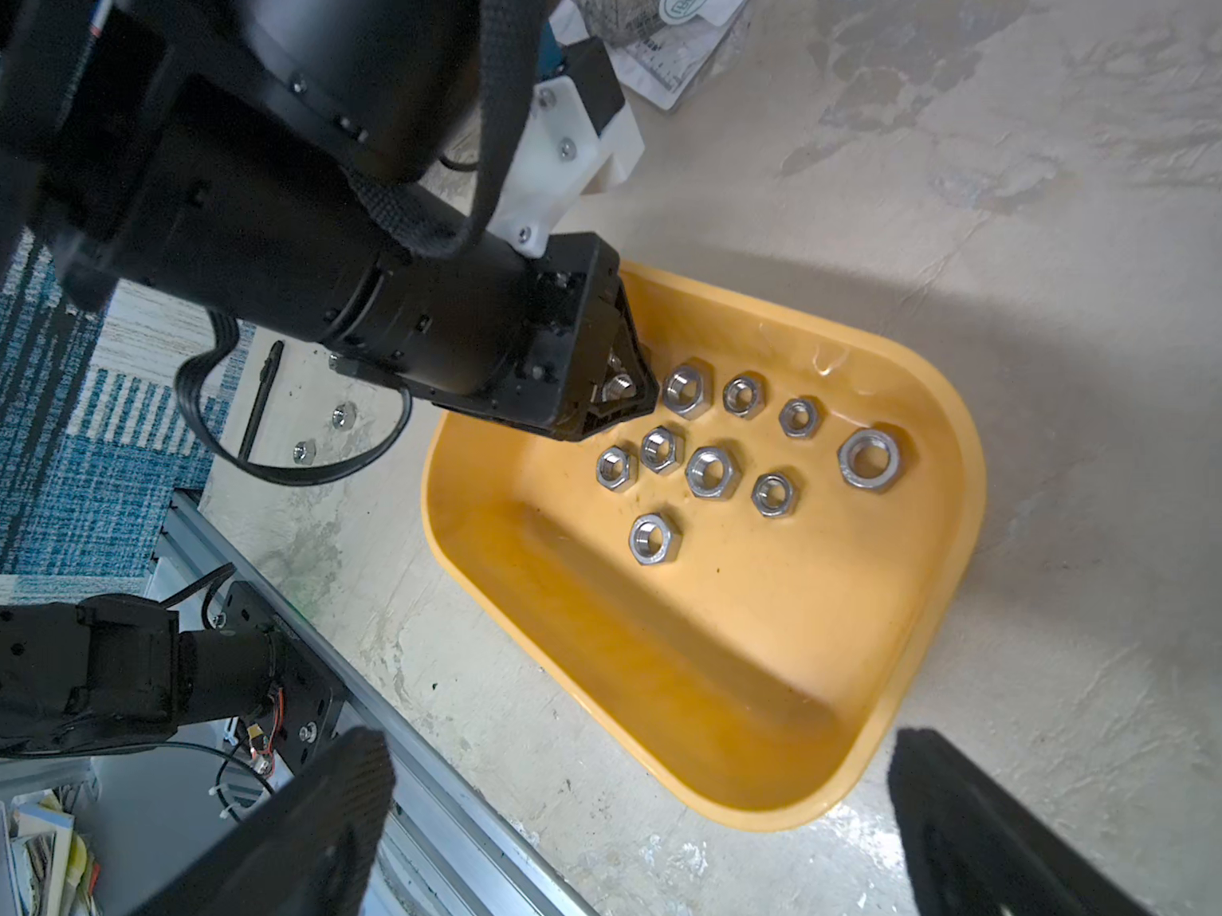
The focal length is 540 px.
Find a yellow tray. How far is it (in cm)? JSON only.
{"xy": [950, 564], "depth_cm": 16.0}
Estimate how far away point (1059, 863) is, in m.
0.065
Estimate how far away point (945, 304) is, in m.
0.233
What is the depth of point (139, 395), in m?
0.589
